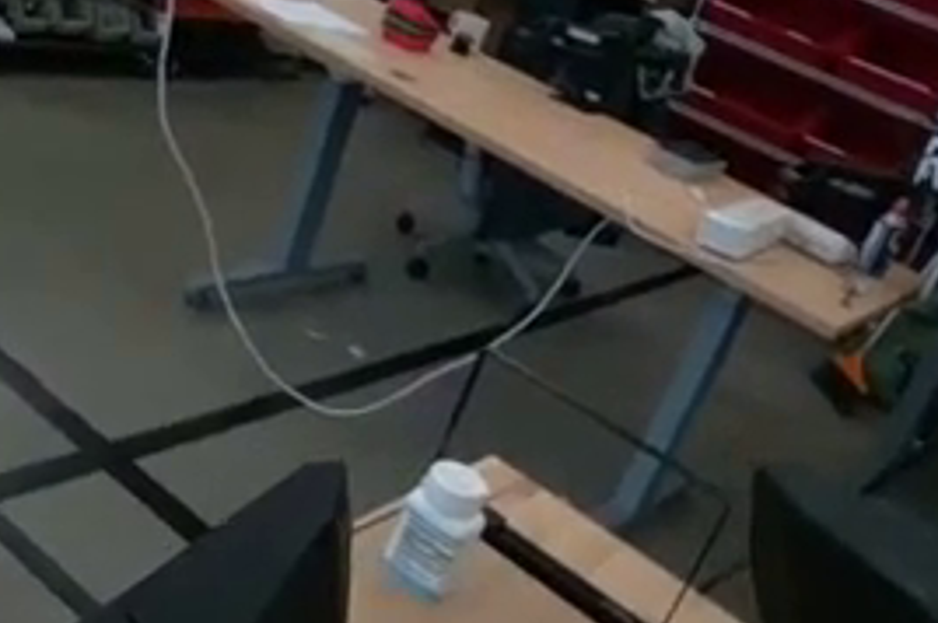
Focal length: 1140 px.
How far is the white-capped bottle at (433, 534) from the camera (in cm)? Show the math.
Physical span ≈ 8.7 cm
Edges: (406, 583), (472, 467)
Span in pixels = √((472 − 406)² + (583 − 467)²) = 133 px
Depth = focal length × physical span ÷ span in pixels = 1140 × 8.7 ÷ 133 = 74.6 cm
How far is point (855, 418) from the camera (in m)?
3.87
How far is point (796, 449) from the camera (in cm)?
346.4
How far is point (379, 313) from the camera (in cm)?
338.3
